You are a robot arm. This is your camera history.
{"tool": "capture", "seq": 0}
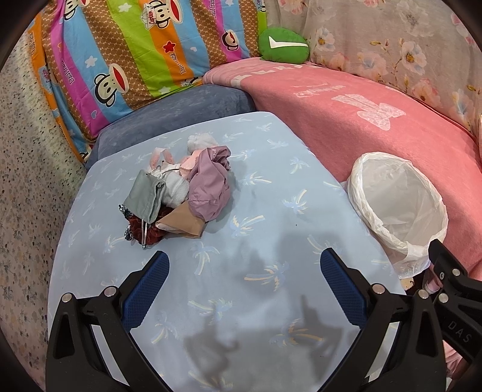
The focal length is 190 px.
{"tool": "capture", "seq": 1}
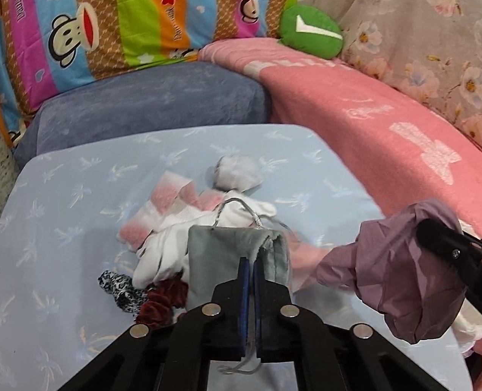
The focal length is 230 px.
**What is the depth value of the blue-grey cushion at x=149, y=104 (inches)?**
20.9

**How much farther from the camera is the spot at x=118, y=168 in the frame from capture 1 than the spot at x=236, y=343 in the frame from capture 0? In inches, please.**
7.1

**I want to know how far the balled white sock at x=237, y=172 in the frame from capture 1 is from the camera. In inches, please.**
11.7

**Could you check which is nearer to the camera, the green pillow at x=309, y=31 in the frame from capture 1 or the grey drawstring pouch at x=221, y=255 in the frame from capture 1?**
grey drawstring pouch

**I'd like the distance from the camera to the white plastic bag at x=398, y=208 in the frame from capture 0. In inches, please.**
14.2

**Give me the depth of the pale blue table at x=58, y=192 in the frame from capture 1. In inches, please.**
11.8

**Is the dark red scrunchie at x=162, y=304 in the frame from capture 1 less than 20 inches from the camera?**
yes

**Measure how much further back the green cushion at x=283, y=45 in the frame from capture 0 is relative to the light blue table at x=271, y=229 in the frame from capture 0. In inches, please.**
24.3

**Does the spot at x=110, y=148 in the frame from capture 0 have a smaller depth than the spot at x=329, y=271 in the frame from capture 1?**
no

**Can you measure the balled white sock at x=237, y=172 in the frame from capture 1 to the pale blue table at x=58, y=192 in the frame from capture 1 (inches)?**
11.7

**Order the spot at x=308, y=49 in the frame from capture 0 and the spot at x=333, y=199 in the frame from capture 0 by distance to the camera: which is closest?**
spot at x=333, y=199 in the frame from capture 0

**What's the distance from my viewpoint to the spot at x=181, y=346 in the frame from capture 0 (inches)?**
6.4

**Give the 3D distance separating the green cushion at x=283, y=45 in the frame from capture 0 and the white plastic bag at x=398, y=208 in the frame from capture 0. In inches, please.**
45.0

